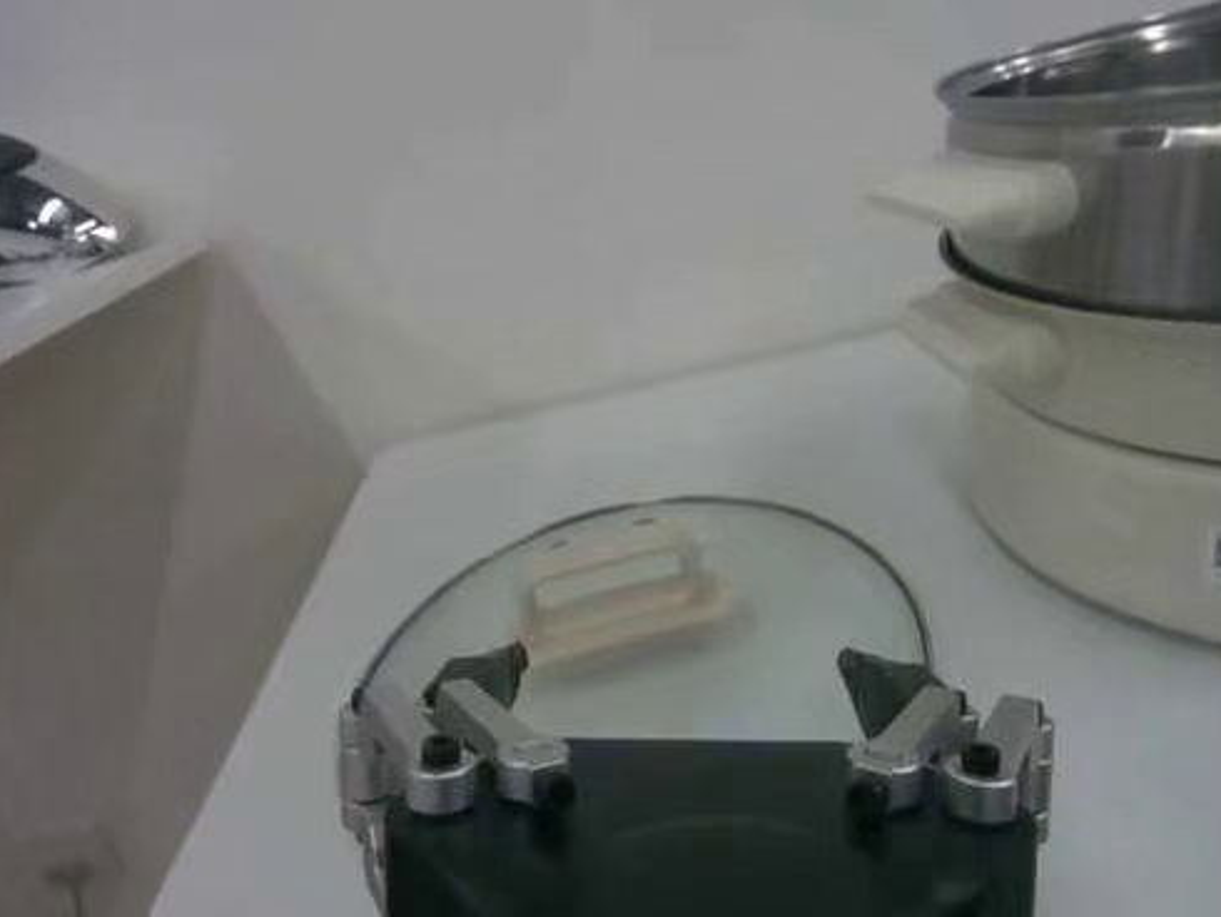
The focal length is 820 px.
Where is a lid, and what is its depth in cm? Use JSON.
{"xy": [684, 606], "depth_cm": 38.3}
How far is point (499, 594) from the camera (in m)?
0.466
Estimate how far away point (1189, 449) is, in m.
0.299
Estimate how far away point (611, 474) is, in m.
0.575
